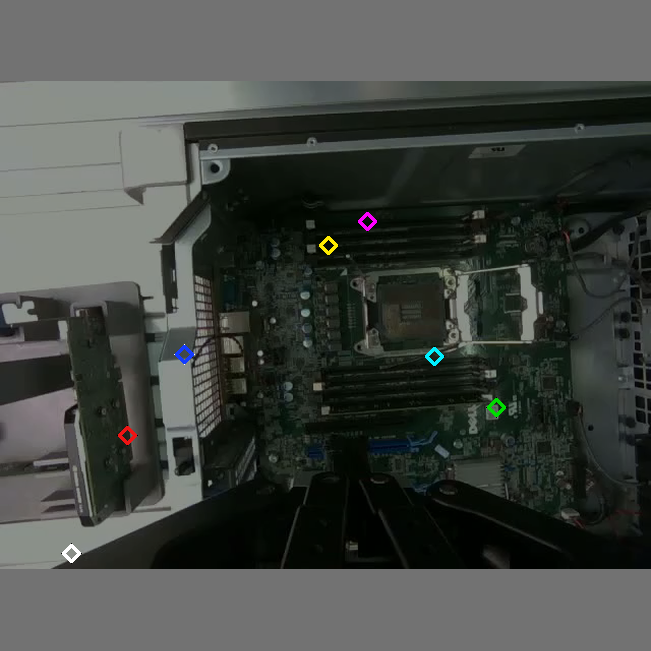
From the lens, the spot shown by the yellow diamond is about 34.7 cm away.
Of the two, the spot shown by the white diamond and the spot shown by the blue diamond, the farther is the spot shown by the white diamond.
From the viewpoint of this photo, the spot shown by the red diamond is 35.0 cm away.
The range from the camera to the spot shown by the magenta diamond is 35.0 cm.
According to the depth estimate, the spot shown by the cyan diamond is 35.3 cm from the camera.
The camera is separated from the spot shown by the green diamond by 35.7 cm.
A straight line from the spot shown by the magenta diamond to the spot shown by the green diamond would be 20.2 cm long.
